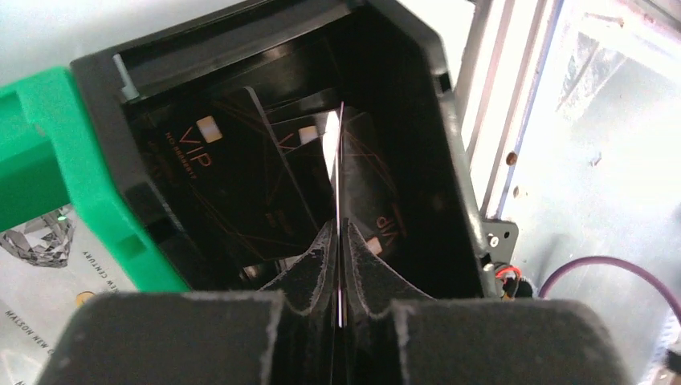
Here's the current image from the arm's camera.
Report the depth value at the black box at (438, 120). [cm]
13.8 centimeters
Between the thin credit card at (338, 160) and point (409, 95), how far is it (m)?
0.049 meters
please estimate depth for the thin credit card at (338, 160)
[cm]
17.4 centimeters
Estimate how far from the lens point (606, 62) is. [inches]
11.4 inches
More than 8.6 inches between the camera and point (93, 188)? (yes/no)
no
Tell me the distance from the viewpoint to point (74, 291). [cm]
14.3 centimeters
